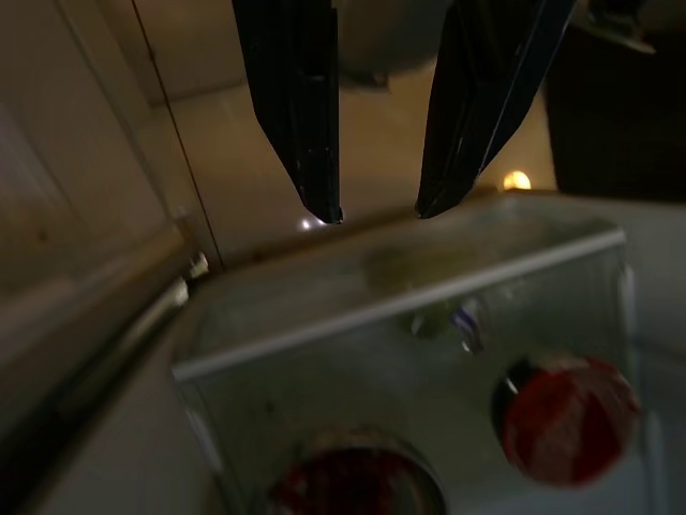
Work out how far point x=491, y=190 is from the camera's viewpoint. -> It's roughly 76.3 cm from the lens.
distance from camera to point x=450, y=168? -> Roughly 8.8 cm from the viewpoint.
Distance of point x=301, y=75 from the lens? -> The depth is 6.8 cm.
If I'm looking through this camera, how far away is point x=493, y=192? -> Approximately 75.9 cm.
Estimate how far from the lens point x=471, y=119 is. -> The camera is 7.6 cm from point x=471, y=119.
